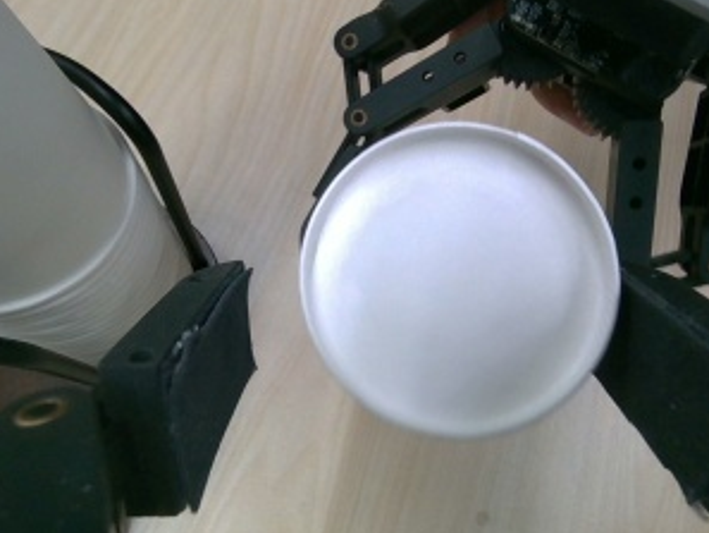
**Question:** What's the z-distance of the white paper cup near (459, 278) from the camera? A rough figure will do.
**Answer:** Measured from the camera, the white paper cup near (459, 278) is 9 cm away.

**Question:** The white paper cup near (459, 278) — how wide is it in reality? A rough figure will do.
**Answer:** The true width of the white paper cup near (459, 278) is 5 cm.

